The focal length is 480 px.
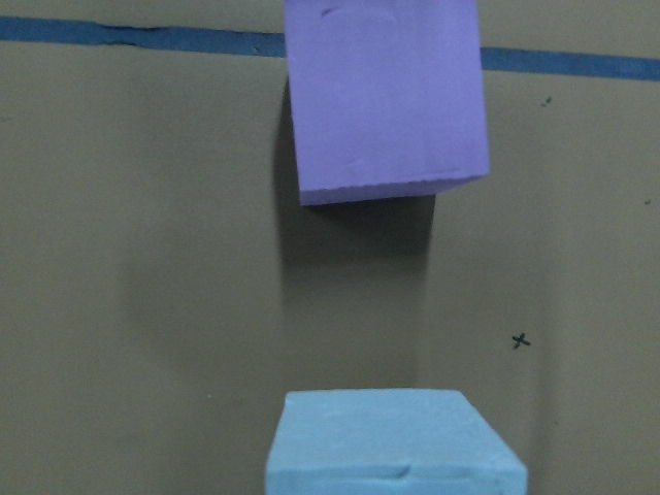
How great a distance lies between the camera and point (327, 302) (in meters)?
0.20

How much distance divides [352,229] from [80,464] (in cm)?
14.9

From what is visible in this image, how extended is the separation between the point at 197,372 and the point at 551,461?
16.0cm

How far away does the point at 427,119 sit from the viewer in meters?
0.14

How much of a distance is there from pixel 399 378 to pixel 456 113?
115mm

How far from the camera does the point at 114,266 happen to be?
19.7 cm

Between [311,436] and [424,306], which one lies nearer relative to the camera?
[311,436]

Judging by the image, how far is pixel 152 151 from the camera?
19.7cm

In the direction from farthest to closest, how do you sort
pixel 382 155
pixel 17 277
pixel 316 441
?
1. pixel 17 277
2. pixel 382 155
3. pixel 316 441

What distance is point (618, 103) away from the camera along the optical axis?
8.32 inches

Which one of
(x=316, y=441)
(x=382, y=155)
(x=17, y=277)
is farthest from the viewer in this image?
(x=17, y=277)

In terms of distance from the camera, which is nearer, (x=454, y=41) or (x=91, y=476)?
(x=454, y=41)

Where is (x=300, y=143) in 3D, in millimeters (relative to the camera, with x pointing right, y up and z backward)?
(-9, 31, -143)

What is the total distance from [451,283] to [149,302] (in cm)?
12.8

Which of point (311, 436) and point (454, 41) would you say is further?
point (454, 41)

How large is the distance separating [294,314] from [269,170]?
0.06 metres

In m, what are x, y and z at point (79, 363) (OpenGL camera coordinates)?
(-0.103, -0.048, -0.196)

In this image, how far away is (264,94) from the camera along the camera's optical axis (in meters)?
0.20

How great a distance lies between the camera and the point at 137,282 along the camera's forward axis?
19.8 cm

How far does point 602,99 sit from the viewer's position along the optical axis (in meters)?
0.21

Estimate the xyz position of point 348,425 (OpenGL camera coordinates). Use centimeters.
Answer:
(0.4, -4.7, -12.5)

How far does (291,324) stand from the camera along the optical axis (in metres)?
0.20

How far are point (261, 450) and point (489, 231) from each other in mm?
136
